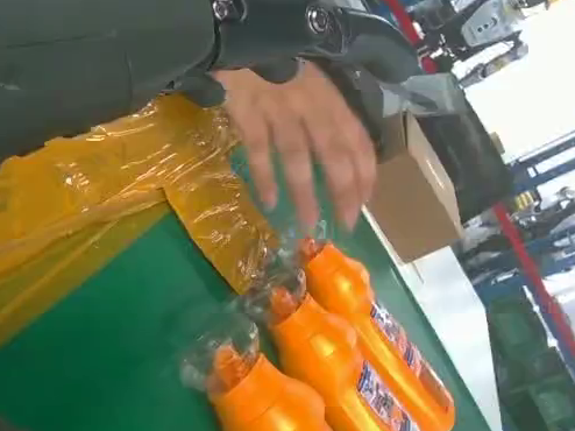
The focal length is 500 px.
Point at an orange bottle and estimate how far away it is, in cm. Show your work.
Position in the image: (338, 280)
Edges: (305, 241), (453, 423)
Apparent span = √((453 - 305)² + (423 - 241)²) = 235 px
Real span ≈ 25.9 cm
Distance from the camera = focal length · real span / apparent span = 500 · 25.9 / 235 = 55.1 cm
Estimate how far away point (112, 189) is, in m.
0.377
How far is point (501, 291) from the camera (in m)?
2.132
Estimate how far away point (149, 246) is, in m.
0.388
